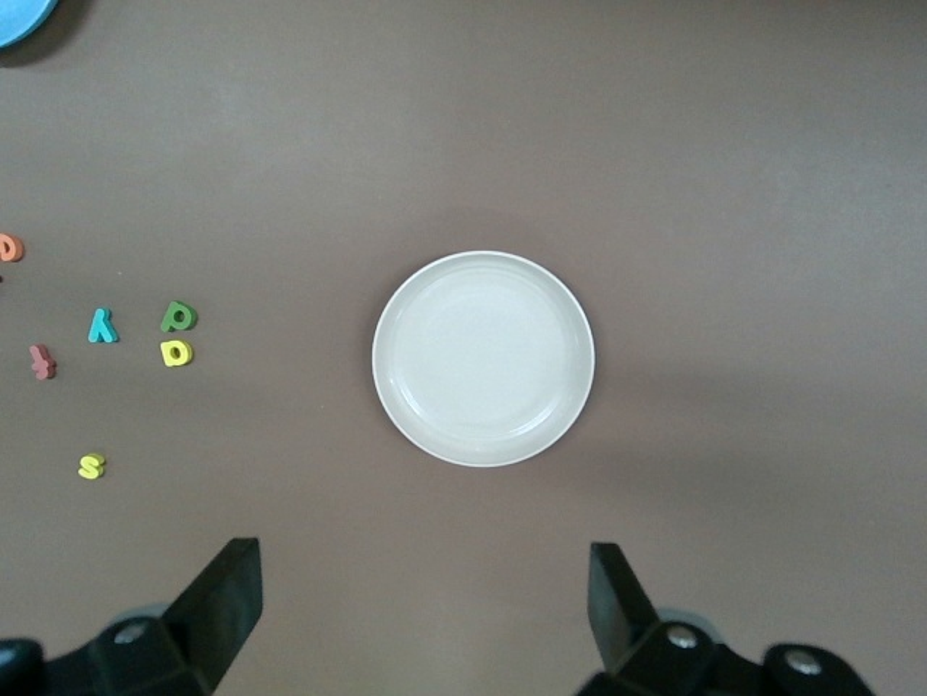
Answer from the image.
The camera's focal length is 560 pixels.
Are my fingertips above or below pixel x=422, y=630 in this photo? The fingertips appear above pixel x=422, y=630 in the photo.
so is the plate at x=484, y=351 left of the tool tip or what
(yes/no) No
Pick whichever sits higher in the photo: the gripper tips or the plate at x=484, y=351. In the photo, the plate at x=484, y=351 appears higher than the gripper tips.
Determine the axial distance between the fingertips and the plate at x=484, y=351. It's 0.361 m.
